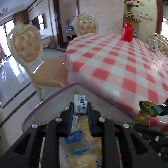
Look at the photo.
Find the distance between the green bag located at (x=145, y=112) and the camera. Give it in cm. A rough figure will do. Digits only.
9

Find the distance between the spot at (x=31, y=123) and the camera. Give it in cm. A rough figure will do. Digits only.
18

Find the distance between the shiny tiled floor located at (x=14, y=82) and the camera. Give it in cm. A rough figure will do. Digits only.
136

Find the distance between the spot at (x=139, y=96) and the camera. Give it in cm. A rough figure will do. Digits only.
21

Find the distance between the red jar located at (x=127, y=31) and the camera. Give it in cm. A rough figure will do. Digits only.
62

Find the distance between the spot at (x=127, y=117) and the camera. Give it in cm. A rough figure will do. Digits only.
19

